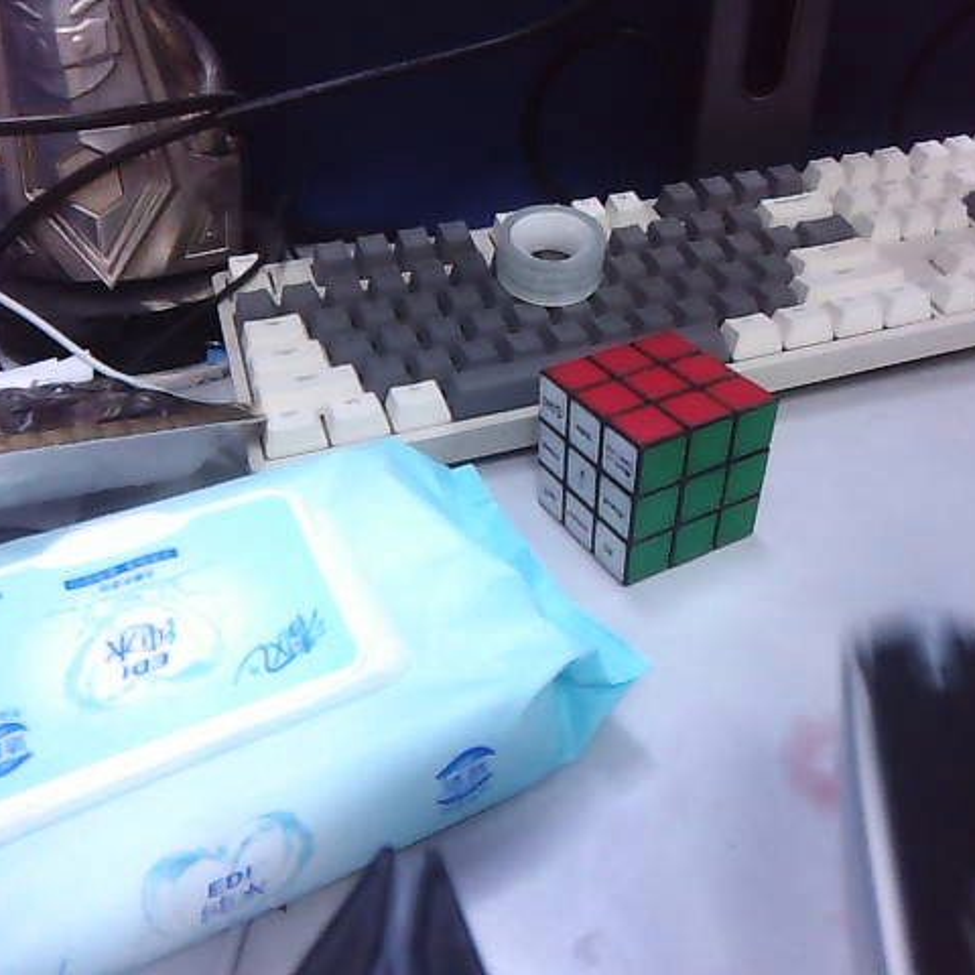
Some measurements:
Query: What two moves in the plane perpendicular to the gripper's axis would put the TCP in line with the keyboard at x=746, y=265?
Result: right 11.7 cm / down 3.3 cm
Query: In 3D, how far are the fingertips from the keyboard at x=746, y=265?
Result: roughly 36.9 cm
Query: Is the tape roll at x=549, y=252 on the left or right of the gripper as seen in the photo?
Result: right
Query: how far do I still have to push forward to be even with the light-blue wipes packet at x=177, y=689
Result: roughly 9.4 cm
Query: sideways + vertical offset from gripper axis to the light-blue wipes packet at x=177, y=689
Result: left 6.3 cm / down 6.0 cm
